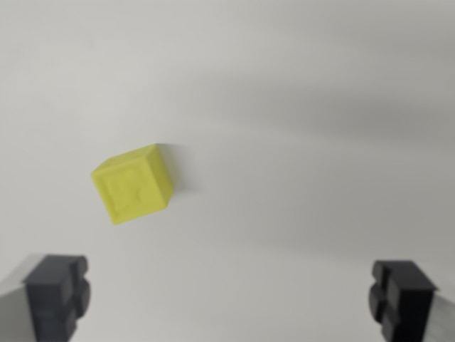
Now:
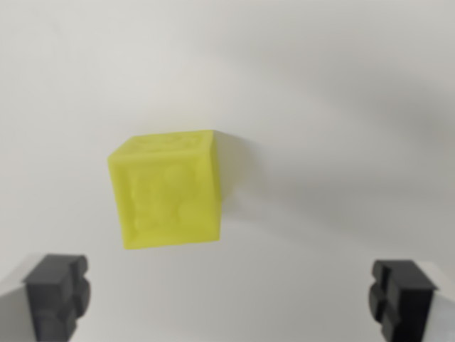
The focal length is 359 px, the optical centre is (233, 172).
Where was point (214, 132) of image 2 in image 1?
[156, 145]
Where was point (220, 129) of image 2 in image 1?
[160, 142]
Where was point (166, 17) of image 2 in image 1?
[110, 83]
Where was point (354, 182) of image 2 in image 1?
[254, 156]
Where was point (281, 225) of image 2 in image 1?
[216, 194]
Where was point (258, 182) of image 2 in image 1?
[193, 170]
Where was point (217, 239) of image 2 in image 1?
[165, 207]
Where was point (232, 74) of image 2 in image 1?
[158, 107]
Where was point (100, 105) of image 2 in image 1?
[84, 144]
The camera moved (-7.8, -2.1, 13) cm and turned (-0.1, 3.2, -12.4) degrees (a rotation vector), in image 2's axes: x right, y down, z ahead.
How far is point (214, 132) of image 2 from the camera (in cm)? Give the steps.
Same point in image 1: (156, 145)
Lens distortion: small
With the camera's turn undone = (156, 145) rotated by (0.1, -3.2, 12.4) degrees = (143, 126)
Disparity in x = 143 − 214 = -71 px
Pixels from centre = 143 − 233 = -90 px
Depth = (focal length × move right − pixels from centre × move ahead) ÷ disparity = (359 × (-7.8) − (-90) × 13) ÷ (-71) = (-2800.2 − (-1170)) ÷ (-71) = -1630.2 ÷ (-71) = 23.0 cm
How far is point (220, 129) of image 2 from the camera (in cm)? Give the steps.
Same point in image 1: (160, 142)
Lens distortion: small
With the camera's turn undone = (160, 142) rotated by (0.1, -3.2, 12.4) degrees = (147, 124)
Disparity in x = 147 − 220 = -73 px
Pixels from centre = 147 − 233 = -86 px
Depth = (focal length × move right − pixels from centre × move ahead) ÷ disparity = (359 × (-7.8) − (-86) × 13) ÷ (-73) = (-2800.2 − (-1118)) ÷ (-73) = -1682.2 ÷ (-73) = 23.0 cm
